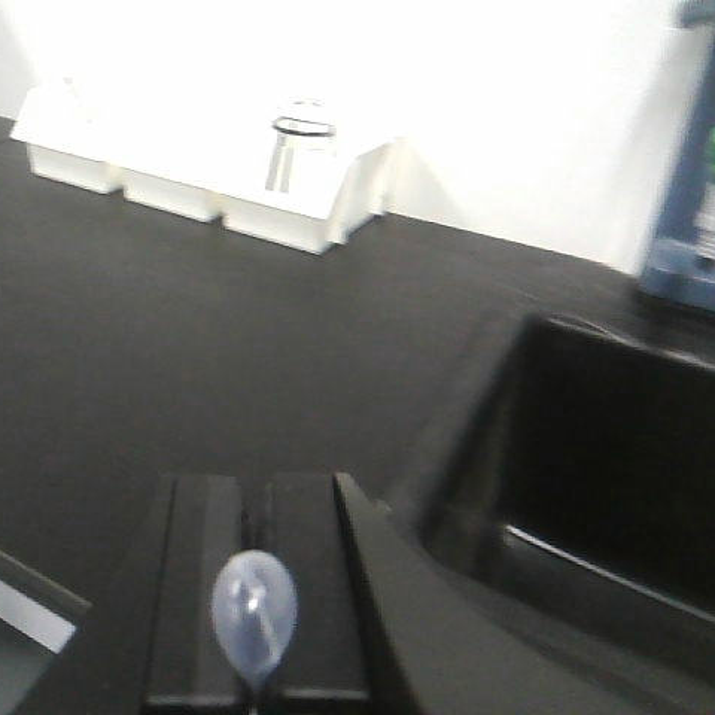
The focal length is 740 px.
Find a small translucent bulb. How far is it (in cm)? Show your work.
Pixel: (255, 612)
Opposite edges: (213, 623), (295, 623)
Apparent size = 295 - 213 = 82 px
True size: about 1.0 cm
Distance from the camera = focal length * true size / apparent size = 740 * 1.0 / 82 = 9.0 cm
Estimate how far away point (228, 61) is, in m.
1.026
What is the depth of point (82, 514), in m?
0.448
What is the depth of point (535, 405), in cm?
74.5
